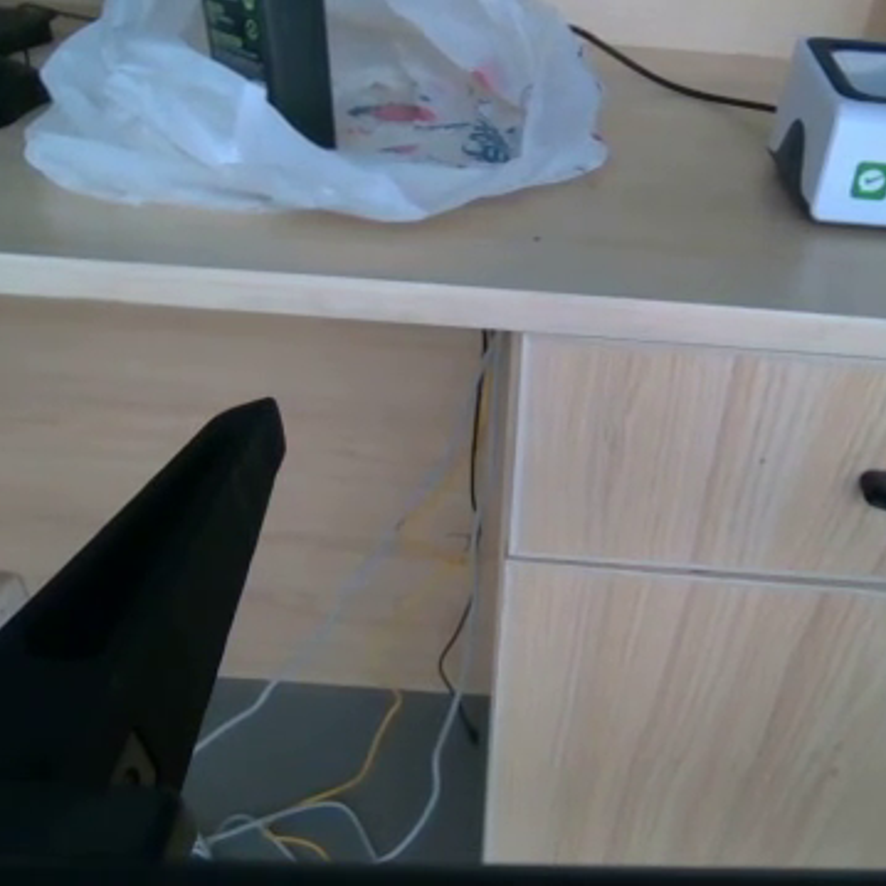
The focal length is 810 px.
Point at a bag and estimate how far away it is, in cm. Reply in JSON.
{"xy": [470, 95], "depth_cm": 49.3}
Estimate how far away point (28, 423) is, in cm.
95.6
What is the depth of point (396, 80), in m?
0.496
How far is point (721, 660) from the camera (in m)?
0.462
